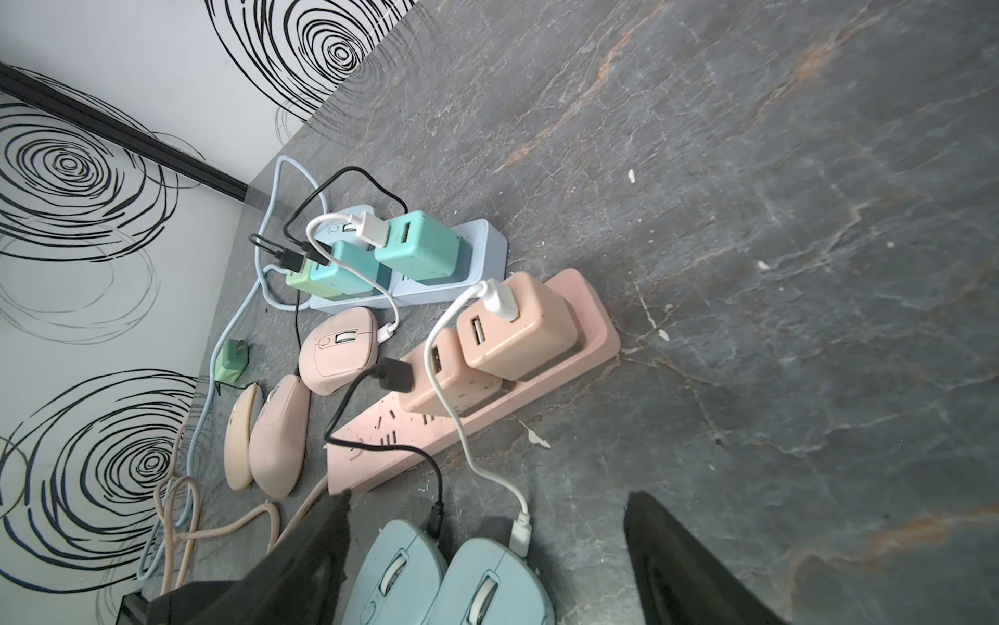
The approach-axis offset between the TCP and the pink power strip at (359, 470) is 4 in.
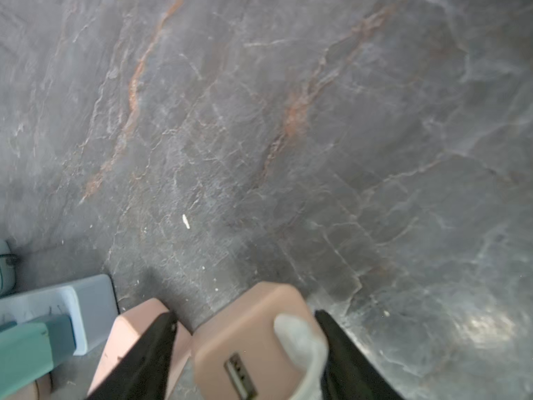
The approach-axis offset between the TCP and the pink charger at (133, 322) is 1 in.
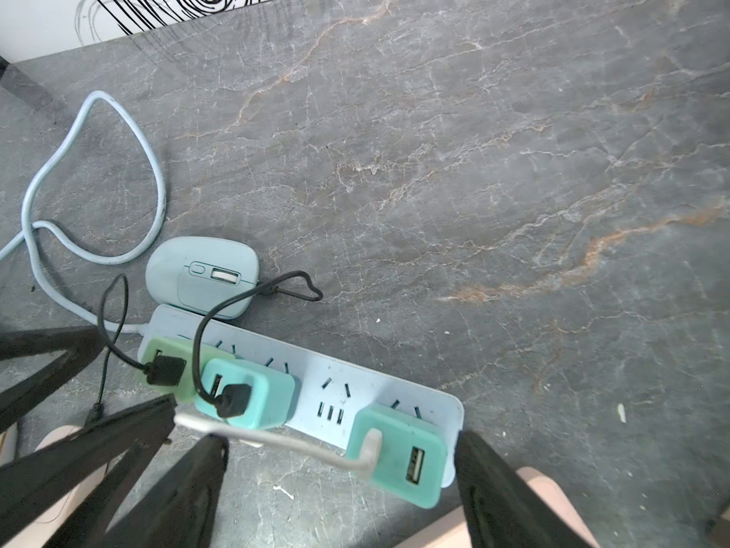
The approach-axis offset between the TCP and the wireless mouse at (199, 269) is 6 in.
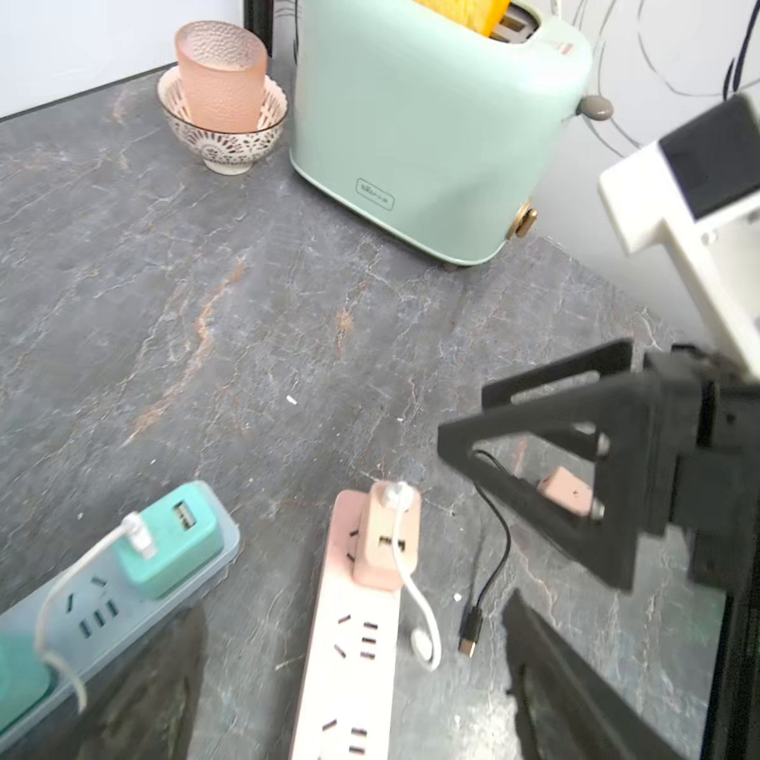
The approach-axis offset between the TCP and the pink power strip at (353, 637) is 3 in.
